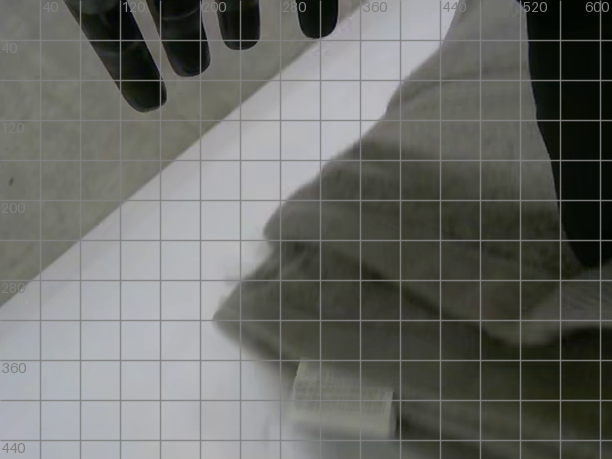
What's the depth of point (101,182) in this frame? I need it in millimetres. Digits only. 609
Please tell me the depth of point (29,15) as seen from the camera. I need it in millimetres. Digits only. 542
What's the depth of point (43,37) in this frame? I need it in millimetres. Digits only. 552
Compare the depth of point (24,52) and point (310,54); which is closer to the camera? point (24,52)
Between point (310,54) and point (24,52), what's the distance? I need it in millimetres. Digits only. 345
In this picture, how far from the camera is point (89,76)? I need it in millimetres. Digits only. 580
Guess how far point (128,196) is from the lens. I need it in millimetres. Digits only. 623
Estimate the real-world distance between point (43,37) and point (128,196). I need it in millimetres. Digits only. 204
